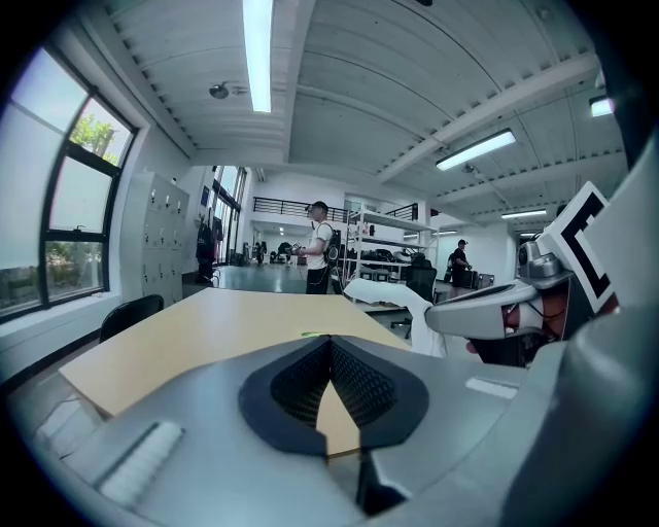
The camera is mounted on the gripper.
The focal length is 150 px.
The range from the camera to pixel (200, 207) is 2.7m.
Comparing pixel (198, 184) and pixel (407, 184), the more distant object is pixel (407, 184).
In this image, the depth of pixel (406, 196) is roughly 3.3m.
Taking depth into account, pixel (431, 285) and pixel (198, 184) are 4.7m apart.
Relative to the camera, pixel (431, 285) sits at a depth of 2.2m.
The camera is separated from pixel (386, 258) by 2.7m.
